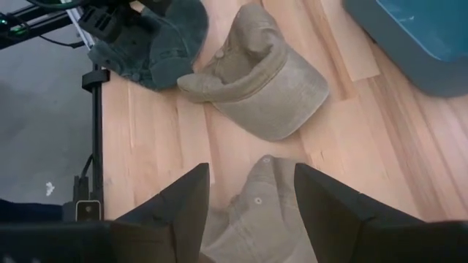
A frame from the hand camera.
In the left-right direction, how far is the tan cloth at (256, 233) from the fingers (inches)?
right 0.6 inches
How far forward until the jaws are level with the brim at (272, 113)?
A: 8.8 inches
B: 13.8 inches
A
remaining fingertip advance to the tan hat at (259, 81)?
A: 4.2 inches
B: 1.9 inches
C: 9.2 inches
C
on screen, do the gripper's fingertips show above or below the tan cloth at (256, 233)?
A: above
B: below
A
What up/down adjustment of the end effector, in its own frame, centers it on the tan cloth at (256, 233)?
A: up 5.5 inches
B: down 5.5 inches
B
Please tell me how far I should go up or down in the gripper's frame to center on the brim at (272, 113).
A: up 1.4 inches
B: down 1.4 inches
B
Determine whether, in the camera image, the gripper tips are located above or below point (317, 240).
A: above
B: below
A
